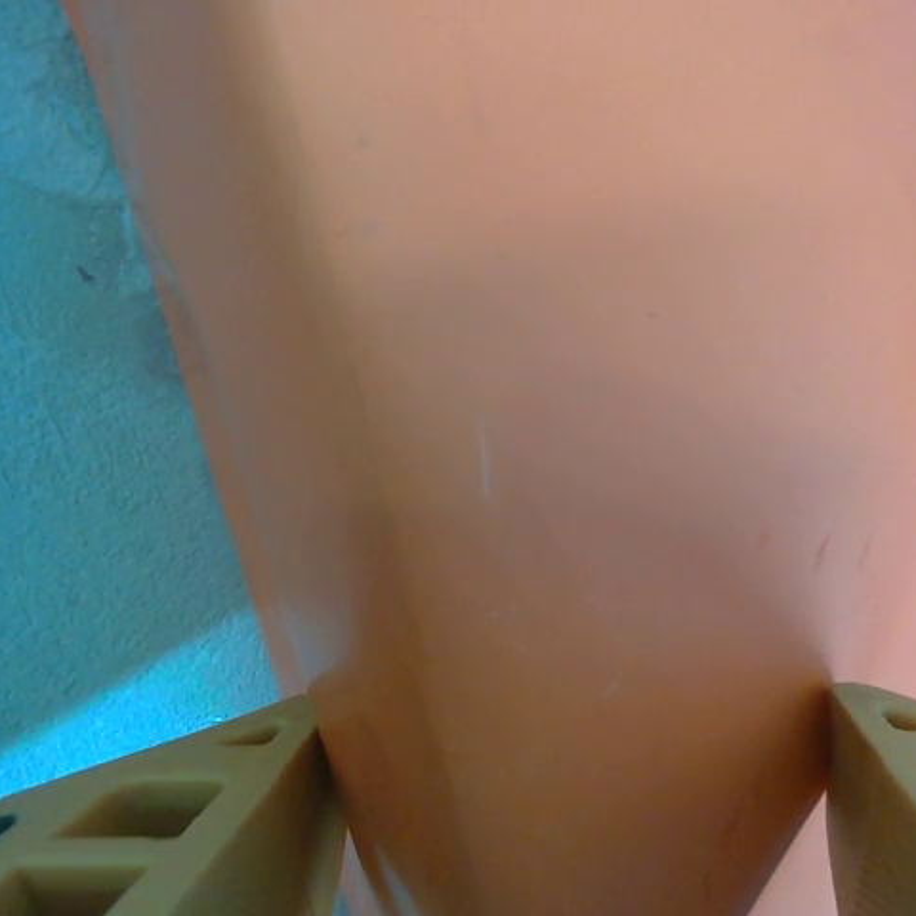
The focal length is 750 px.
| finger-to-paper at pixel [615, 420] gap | 47 millimeters |
